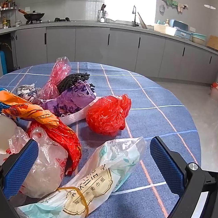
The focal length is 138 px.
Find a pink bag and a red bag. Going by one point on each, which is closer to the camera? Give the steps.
Pink bag: pixel (59, 74), depth ≈ 26.7 cm
Red bag: pixel (105, 114), depth ≈ 19.4 cm
Depths: 19.4 < 26.7
Closer to the camera: red bag
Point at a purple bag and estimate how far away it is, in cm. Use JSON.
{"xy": [72, 99], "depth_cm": 17.8}
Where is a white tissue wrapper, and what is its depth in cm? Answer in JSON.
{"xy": [85, 188], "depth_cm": 9.9}
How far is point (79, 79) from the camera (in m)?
0.219
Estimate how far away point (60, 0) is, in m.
1.773
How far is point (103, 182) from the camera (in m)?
0.106
